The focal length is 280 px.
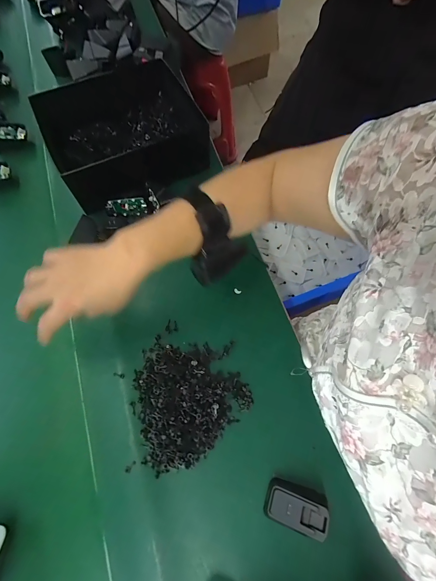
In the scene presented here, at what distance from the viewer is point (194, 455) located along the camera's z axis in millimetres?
332

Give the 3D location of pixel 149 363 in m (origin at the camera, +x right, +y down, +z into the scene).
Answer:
(-0.093, 0.101, 0.377)

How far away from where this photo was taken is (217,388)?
0.361 meters

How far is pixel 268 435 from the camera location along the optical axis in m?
0.396

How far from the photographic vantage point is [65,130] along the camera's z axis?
19.21 inches

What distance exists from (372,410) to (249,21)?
5.310ft

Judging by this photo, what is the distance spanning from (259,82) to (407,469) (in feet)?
6.157

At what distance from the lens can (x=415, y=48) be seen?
674mm

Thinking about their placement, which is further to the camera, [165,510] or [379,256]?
[165,510]

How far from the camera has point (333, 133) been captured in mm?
868

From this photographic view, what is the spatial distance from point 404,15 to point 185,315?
2.651 feet

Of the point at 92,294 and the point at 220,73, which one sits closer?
the point at 92,294

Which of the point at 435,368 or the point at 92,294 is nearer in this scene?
the point at 435,368

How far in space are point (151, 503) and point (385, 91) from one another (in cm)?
105.1

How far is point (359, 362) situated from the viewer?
0.198 meters

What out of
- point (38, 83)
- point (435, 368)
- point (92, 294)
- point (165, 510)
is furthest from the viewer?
point (38, 83)

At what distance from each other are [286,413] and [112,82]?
633 millimetres

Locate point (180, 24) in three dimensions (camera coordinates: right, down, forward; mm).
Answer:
(-110, -793, 865)

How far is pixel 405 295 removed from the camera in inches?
6.73

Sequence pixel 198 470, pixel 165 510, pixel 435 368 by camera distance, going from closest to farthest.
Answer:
pixel 435 368 < pixel 165 510 < pixel 198 470

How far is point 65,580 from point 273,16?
6.827 ft

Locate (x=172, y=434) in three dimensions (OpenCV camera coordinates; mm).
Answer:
(-55, 175, 333)

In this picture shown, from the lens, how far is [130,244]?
0.274 m
